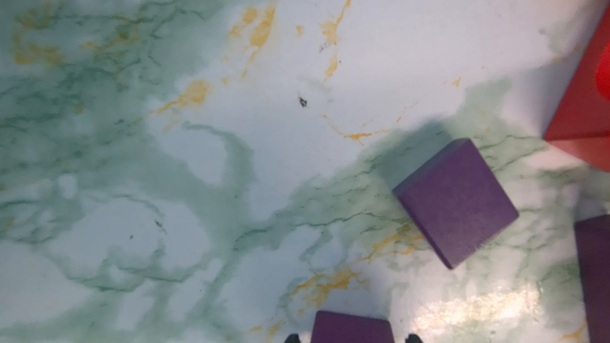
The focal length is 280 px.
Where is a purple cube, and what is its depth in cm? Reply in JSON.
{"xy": [456, 201], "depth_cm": 9.2}
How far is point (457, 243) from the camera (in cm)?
9.4
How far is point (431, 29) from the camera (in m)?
0.098
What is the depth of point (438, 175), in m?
0.090
